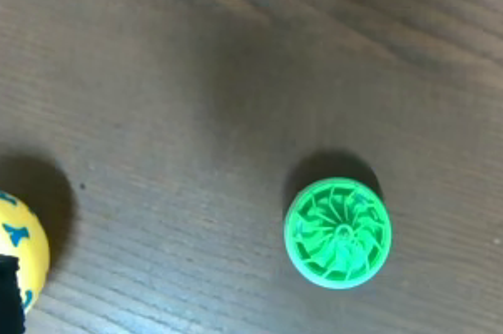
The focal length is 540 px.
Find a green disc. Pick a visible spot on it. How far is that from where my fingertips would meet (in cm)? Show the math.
Where the fingertips would meet: pixel (267, 286), depth: about 9.5 cm
Green disc: pixel (338, 226), depth: about 25.8 cm
Ahead = object depth - fingertip depth = 25.8 - 9.5 = 16.3 cm
Right of the fingertips: about 3.2 cm
Down from the fingertips: about 2.9 cm
Total distance = sqrt(ahead^2 + right^2 + down^2) = sqrt(16.3^2 + 3.2^2 + 2.9^2) = 16.9 cm
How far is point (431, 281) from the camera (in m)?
0.283
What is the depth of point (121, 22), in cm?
29.8
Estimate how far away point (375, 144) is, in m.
0.294
